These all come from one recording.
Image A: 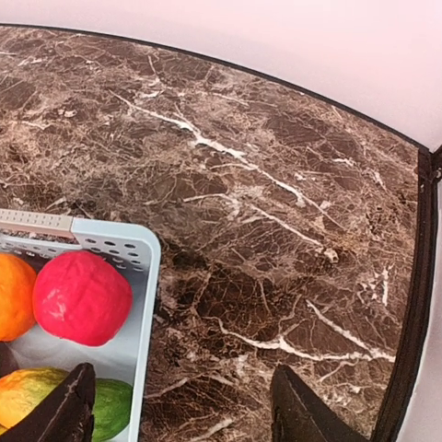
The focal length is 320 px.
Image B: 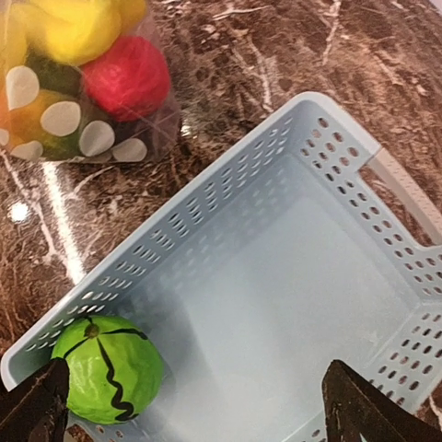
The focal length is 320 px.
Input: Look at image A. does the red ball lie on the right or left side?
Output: left
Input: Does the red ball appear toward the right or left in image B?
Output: left
